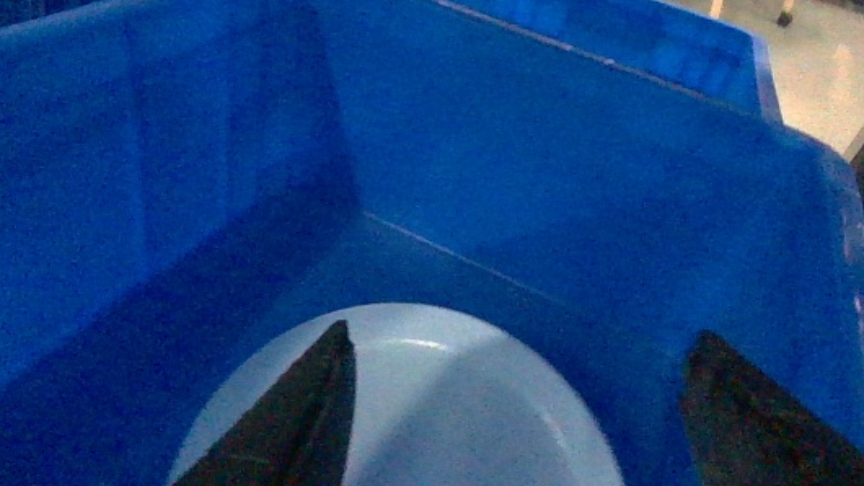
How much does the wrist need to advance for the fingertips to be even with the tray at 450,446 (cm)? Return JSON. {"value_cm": 14.1}
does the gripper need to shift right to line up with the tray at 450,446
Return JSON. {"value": false}
